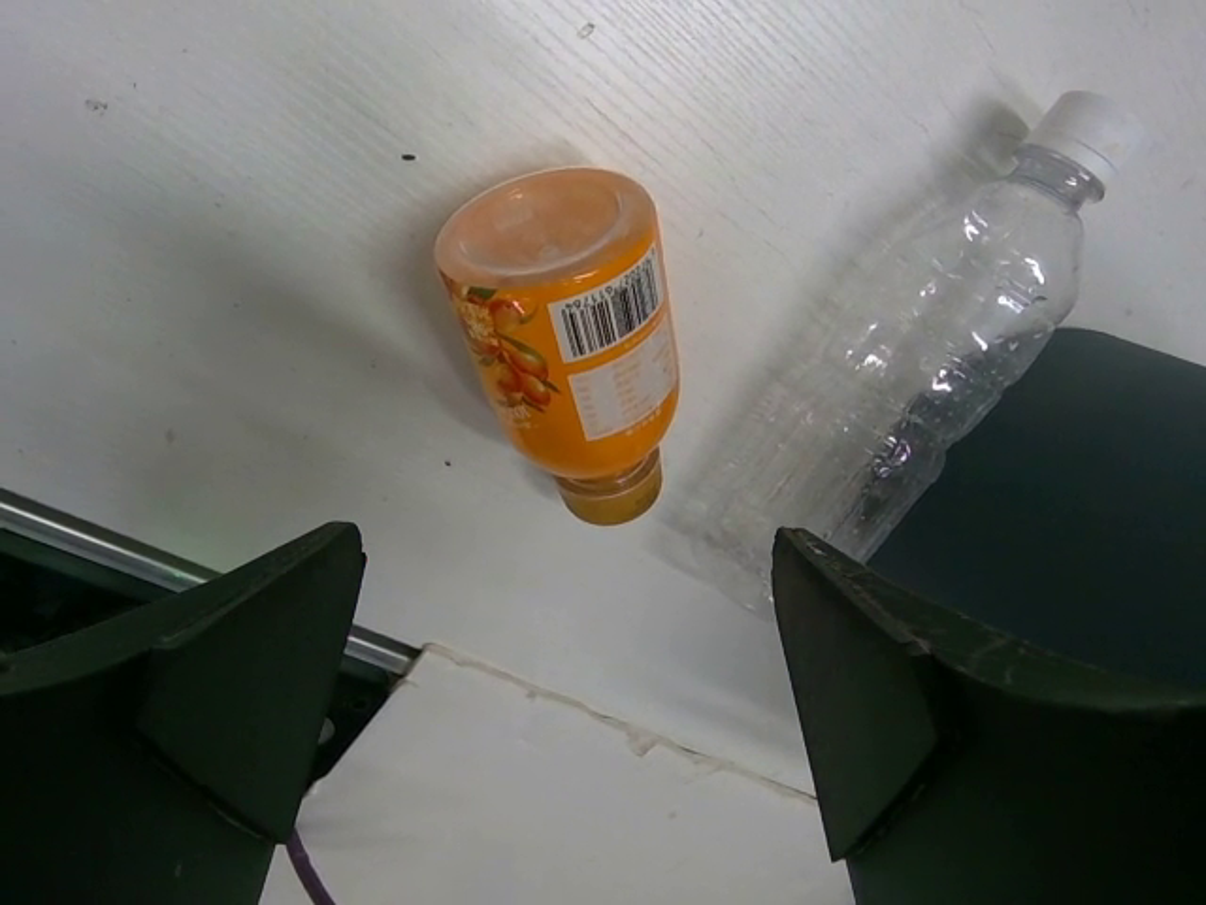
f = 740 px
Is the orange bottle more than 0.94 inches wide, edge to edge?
yes

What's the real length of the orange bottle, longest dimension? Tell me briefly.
Maybe 4.7 inches.

